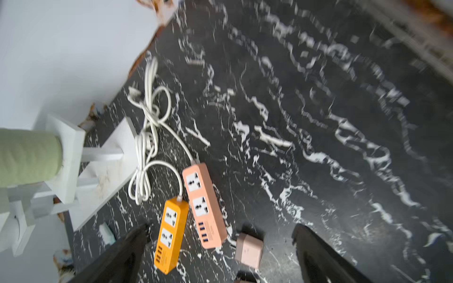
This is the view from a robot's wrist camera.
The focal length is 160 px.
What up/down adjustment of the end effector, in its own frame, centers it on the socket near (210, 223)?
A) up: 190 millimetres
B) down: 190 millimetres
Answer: B) down: 190 millimetres
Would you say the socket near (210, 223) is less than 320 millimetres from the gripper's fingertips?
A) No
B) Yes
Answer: B) Yes
